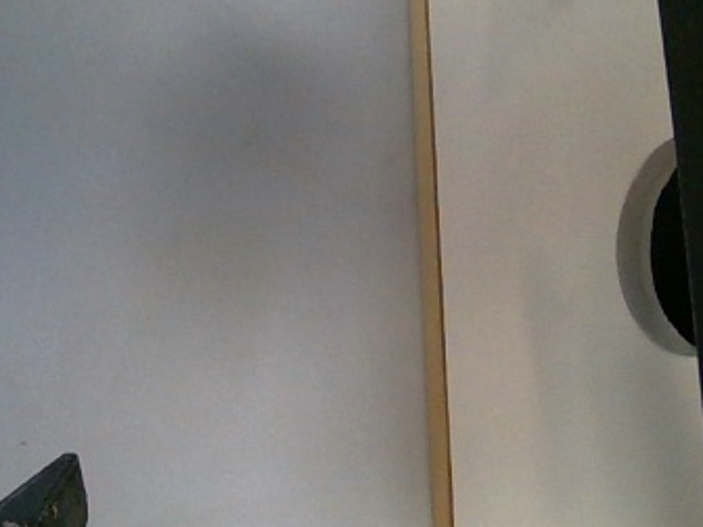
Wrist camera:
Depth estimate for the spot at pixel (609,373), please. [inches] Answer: 6.5
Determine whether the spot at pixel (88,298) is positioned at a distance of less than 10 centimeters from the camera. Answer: no
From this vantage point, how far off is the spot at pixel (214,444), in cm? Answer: 22.6
